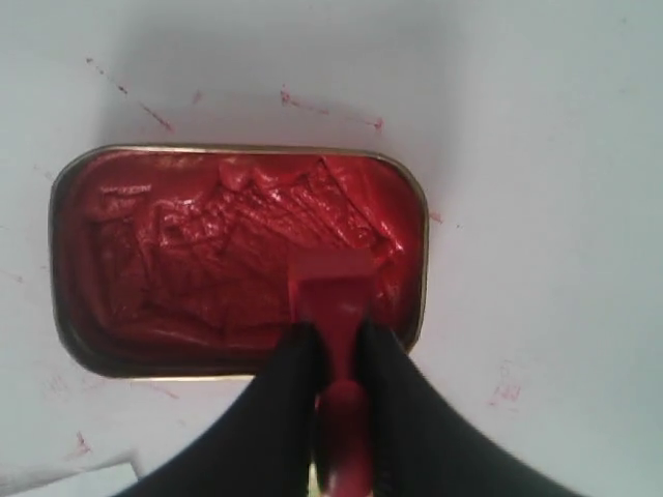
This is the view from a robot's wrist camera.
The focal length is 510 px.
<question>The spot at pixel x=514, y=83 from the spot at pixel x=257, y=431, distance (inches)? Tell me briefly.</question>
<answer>Roughly 7.0 inches in a straight line.</answer>
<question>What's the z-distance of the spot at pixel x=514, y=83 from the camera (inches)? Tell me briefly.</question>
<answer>Somewhere near 8.1 inches.</answer>
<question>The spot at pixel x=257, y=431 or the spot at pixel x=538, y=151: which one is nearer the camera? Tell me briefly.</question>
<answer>The spot at pixel x=257, y=431, I think.</answer>
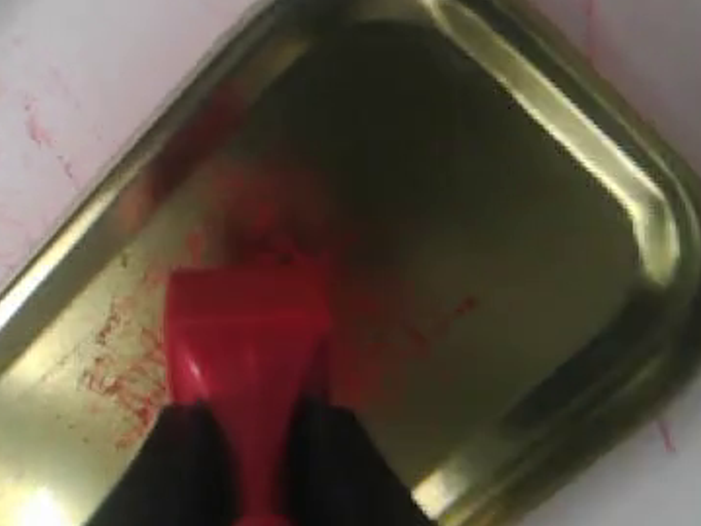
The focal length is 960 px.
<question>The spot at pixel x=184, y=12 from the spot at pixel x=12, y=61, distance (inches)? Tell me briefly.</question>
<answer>Roughly 1.0 inches in a straight line.</answer>
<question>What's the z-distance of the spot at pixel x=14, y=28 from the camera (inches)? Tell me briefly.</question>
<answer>Somewhere near 5.2 inches.</answer>
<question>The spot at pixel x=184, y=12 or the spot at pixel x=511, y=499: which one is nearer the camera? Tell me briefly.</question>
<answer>The spot at pixel x=184, y=12, I think.</answer>
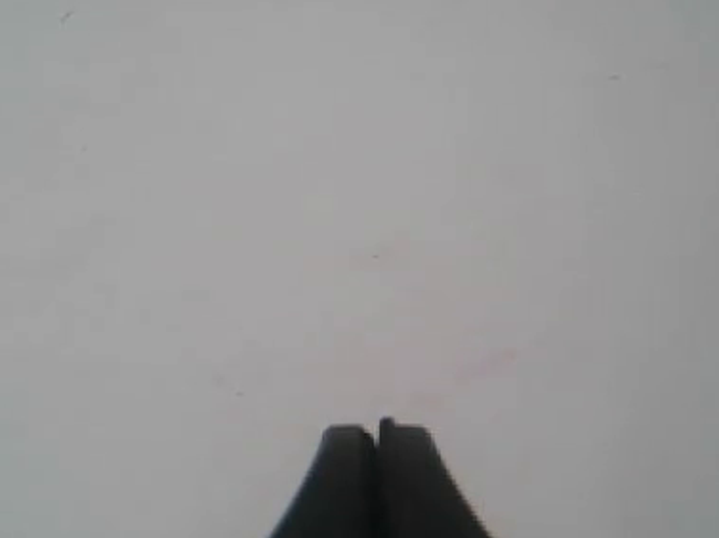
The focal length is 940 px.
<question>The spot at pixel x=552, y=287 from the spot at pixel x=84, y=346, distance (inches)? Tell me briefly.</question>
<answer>Roughly 6.7 inches in a straight line.</answer>
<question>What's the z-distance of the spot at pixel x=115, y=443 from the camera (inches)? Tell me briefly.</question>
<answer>Somewhere near 12.2 inches.</answer>
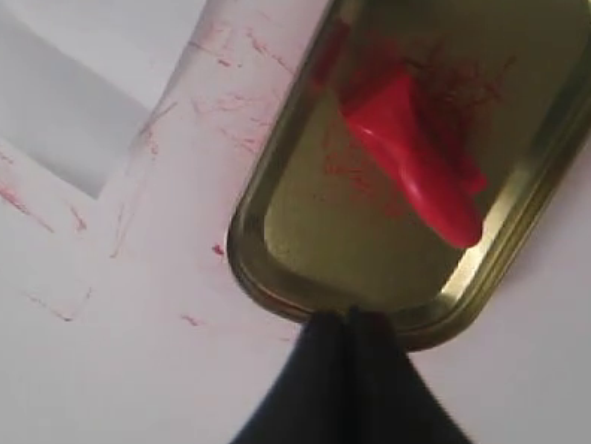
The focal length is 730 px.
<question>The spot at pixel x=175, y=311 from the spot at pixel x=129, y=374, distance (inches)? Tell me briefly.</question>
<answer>Roughly 1.1 inches in a straight line.</answer>
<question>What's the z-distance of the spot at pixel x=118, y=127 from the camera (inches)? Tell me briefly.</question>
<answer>Somewhere near 8.2 inches.</answer>
